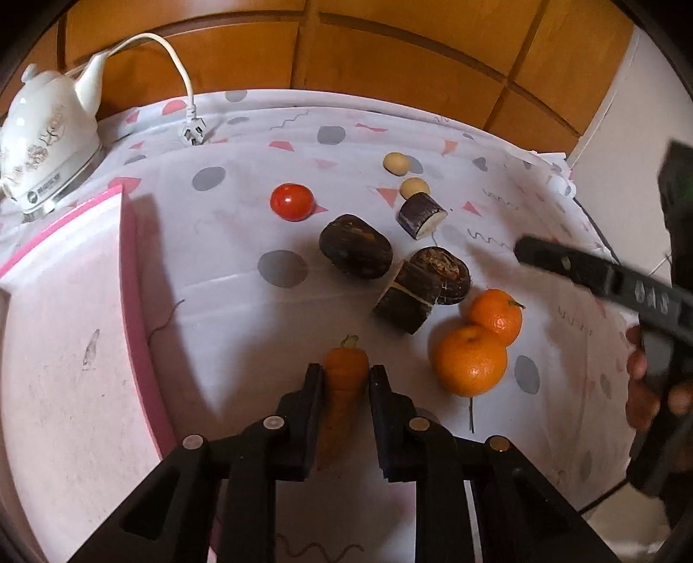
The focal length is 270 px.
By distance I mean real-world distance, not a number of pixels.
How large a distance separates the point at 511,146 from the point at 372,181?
18.58 inches

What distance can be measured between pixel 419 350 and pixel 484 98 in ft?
1.680

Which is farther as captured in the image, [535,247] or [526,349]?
[526,349]

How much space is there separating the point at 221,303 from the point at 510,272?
0.241 metres

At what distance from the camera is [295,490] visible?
0.313ft

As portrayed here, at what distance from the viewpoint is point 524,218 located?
291 millimetres

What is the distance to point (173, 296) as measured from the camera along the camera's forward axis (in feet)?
0.432

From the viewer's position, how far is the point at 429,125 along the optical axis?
36.2cm

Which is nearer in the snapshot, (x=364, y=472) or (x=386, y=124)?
(x=364, y=472)

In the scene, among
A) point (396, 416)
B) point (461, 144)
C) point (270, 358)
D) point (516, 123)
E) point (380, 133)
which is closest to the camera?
point (396, 416)

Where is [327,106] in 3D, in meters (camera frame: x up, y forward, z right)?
(0.289, 0.317, -0.025)

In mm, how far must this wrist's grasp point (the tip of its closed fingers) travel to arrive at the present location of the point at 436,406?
55

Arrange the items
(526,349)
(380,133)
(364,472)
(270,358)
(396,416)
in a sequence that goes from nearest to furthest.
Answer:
(396,416) < (364,472) < (270,358) < (526,349) < (380,133)

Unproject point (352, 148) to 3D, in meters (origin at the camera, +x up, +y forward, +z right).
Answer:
(0.167, 0.257, 0.009)

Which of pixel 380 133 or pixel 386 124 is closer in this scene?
pixel 380 133

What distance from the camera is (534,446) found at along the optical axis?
0.409 feet

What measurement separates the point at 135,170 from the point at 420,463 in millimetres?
290

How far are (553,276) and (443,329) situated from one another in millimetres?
200

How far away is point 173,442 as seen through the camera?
0.086m

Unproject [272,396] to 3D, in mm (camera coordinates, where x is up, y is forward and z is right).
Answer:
(-45, 118, -34)

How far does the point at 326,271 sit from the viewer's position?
163 millimetres

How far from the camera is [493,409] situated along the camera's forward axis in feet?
0.446

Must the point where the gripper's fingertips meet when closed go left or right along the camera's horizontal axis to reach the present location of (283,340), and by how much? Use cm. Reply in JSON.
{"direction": "left", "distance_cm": 3.1}

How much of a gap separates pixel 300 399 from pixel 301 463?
0.096 ft

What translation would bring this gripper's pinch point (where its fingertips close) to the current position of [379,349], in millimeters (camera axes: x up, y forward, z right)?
(9, 13, 19)

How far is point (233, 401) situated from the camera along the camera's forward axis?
0.112m

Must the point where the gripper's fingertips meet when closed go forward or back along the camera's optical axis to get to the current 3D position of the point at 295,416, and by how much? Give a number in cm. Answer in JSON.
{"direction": "back", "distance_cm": 4.7}
